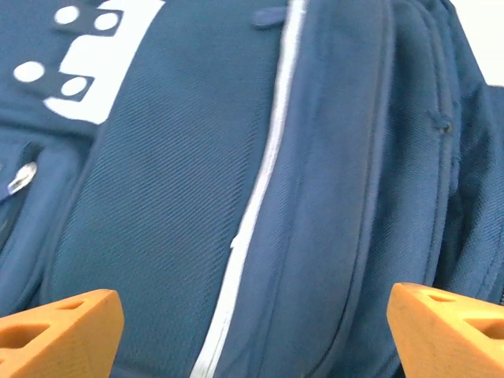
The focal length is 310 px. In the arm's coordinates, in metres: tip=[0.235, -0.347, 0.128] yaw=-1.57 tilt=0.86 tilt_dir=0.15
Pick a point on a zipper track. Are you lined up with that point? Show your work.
Zipper track: pixel (205, 365)
Where the gripper would land if it went straight down: (268, 303)
Offset right in the picture: about -0.028 m
Offset up in the picture: about -0.025 m
Picture right, in the arm's axes = (cos(yaw), sin(yaw)) = (cos(-1.57), sin(-1.57)) = (0.001, -1.000)
Picture up, in the arm's axes = (-sin(yaw), cos(yaw)) = (1.000, 0.001)
Move = offset right * picture right + offset up * picture up = -0.028 * (0.001, -1.000) + (-0.025) * (1.000, 0.001) = (-0.025, 0.028) m
Target = tip + move = (0.235, -0.347) + (-0.025, 0.028) = (0.210, -0.319) m
Length of the move = sqrt((-0.025)^2 + 0.028^2) = 0.038 m
Lined up (within 0.02 m)? 0.038 >= 0.02, so no
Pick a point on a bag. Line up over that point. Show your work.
Bag: pixel (253, 164)
Where the gripper would land if it went straight down: (268, 303)
Offset right in the picture: about -0.007 m
Offset up in the picture: about 0.068 m
Picture right, in the arm's axes = (cos(yaw), sin(yaw)) = (cos(-1.57), sin(-1.57)) = (0.001, -1.000)
Picture up, in the arm's axes = (-sin(yaw), cos(yaw)) = (1.000, 0.001)
Move = offset right * picture right + offset up * picture up = -0.007 * (0.001, -1.000) + 0.068 * (1.000, 0.001) = (0.068, 0.007) m
Target = tip + move = (0.235, -0.347) + (0.068, 0.007) = (0.303, -0.340) m
Length of the move = sqrt(0.068^2 + 0.007^2) = 0.068 m
Lined up before moving (within 0.02 m)? 0.068 >= 0.02, so no
